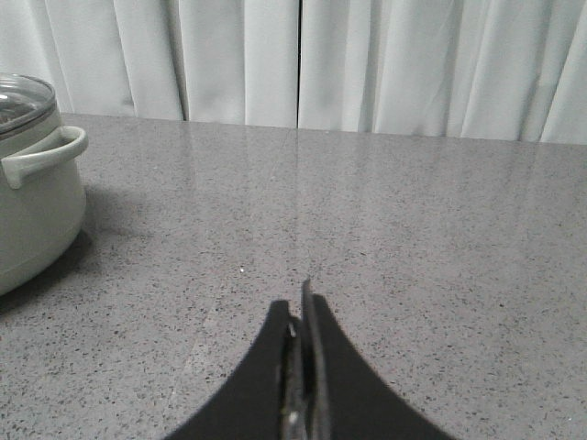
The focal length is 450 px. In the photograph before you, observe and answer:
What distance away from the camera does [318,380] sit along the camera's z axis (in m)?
0.078

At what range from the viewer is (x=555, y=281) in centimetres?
40.8

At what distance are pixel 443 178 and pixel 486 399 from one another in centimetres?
35.0

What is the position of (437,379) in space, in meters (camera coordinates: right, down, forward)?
(0.101, 0.116, 0.311)

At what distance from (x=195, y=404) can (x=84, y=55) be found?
0.664 metres

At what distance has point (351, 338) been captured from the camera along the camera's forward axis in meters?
0.342

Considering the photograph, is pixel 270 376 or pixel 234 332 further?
pixel 234 332

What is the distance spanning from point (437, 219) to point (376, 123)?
0.956 feet

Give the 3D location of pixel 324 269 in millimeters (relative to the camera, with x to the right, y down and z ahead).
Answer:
(31, 56, 418)

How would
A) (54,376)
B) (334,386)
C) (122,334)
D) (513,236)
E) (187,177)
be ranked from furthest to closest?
(187,177), (513,236), (122,334), (54,376), (334,386)

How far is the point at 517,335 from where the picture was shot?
1.146ft

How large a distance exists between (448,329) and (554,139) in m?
0.506

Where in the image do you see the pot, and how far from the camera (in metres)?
(28,220), 0.355 metres

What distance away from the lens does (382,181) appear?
589 mm

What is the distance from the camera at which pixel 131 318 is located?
1.174 ft

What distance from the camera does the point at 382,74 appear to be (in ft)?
2.325

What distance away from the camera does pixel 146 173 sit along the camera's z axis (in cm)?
59.8

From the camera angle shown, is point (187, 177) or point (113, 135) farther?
point (113, 135)
